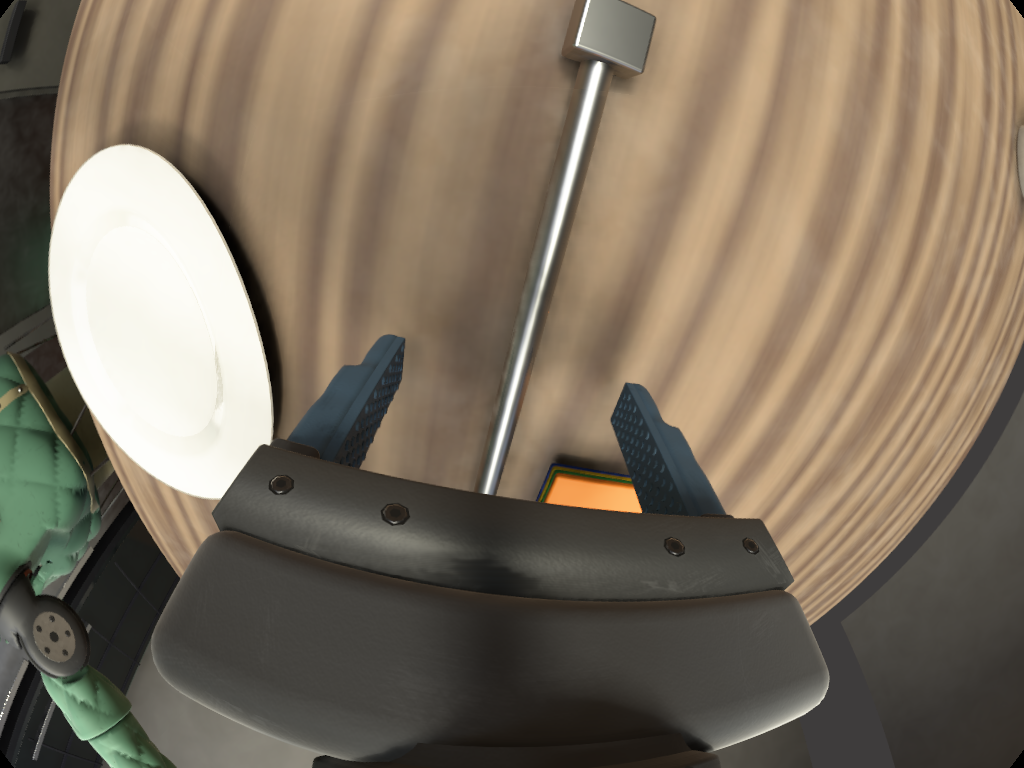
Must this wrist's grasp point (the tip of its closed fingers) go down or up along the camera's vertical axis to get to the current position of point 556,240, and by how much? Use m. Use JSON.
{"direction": "up", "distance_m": 0.054}

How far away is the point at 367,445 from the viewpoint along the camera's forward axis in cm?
10.9

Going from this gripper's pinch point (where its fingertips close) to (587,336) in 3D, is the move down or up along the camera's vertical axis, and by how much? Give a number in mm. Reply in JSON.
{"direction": "up", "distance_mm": 21}

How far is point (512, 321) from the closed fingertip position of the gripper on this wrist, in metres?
0.03

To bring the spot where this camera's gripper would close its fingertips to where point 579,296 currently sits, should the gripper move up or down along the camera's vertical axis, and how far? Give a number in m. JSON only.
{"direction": "up", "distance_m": 0.038}

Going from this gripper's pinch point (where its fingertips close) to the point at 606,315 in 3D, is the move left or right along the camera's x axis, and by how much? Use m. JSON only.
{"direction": "right", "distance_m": 0.043}

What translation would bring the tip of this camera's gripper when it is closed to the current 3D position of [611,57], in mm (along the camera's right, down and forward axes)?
(35, -117, -55)

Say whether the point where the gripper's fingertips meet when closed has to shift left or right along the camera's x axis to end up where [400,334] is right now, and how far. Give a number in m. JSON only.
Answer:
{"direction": "left", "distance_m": 0.054}

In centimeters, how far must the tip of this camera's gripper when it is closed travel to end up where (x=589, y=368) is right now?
4.8

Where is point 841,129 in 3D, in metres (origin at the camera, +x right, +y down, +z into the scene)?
(0.171, -0.132, 0.110)

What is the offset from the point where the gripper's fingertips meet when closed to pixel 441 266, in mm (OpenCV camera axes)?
(-32, -50, 6)

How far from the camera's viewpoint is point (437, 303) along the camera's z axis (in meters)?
0.17

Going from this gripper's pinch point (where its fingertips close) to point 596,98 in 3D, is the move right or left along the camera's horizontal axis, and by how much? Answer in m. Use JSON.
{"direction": "right", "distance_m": 0.031}

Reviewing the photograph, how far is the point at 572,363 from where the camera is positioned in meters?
0.18

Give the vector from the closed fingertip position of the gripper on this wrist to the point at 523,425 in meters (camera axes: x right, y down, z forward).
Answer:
(0.005, 0.023, 0.047)

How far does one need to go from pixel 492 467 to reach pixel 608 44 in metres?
0.20

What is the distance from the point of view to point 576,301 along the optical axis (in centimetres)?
16.6

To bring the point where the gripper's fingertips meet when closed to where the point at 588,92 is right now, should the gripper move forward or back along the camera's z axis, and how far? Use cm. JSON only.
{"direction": "back", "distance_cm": 4.3}
